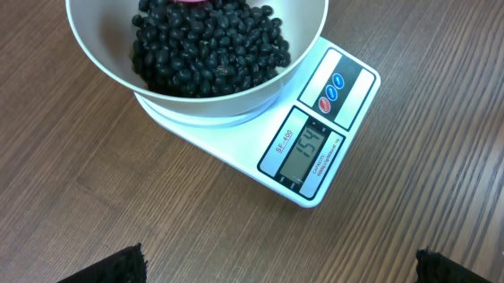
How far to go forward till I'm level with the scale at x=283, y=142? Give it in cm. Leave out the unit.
16.4
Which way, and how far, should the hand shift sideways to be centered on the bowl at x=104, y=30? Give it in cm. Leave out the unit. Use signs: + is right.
-12.8
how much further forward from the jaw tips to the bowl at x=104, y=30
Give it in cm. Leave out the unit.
15.2
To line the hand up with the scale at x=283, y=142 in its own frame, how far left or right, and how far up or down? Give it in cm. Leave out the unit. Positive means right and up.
[-0.3, -2.4]
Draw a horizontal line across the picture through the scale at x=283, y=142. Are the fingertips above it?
no
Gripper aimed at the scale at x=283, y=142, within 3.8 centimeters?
yes
